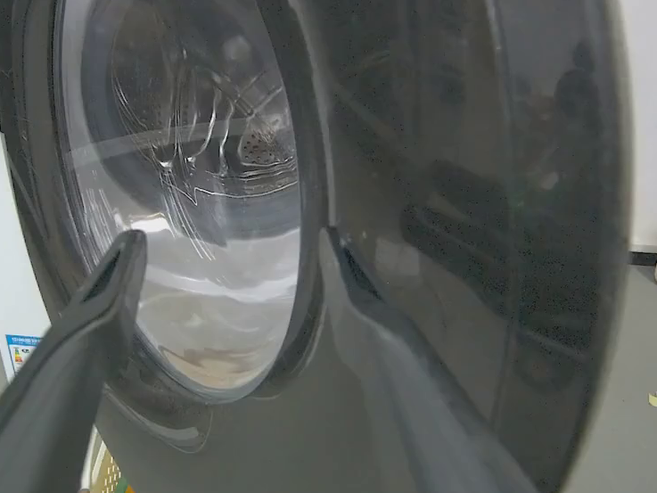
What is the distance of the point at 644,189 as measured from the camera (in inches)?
48.71

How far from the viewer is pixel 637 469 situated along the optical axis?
2.524ft

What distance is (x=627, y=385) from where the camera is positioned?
936mm

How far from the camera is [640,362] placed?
1.005 metres

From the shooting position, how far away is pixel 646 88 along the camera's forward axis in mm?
1094

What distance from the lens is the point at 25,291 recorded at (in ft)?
1.606

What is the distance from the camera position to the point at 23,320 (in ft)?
1.677

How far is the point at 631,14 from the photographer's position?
986mm
